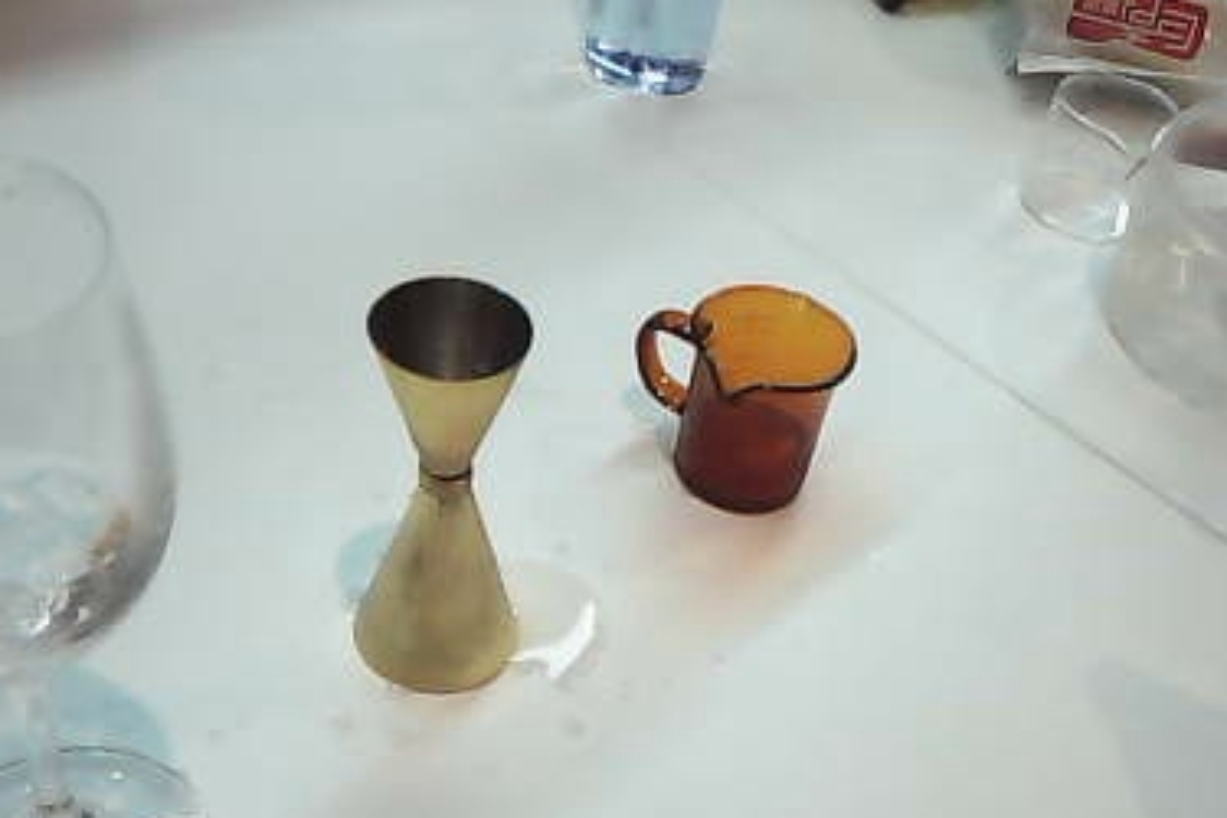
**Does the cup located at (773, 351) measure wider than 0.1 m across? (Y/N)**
N

